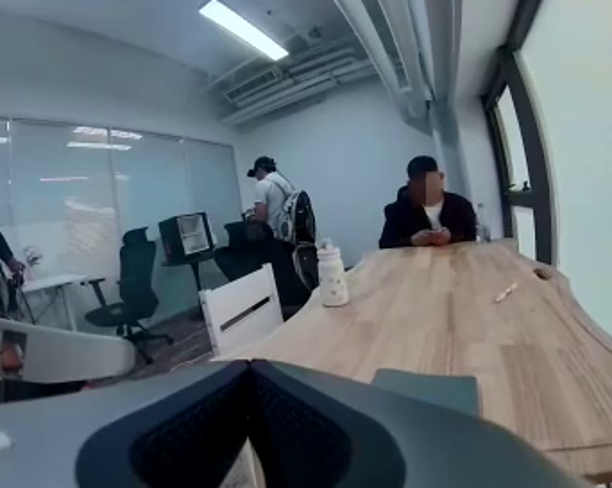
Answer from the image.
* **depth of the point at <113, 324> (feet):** 6.0
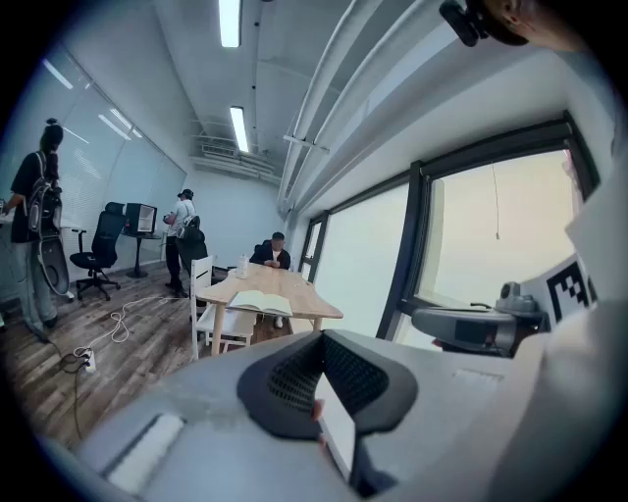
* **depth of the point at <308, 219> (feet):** 10.3
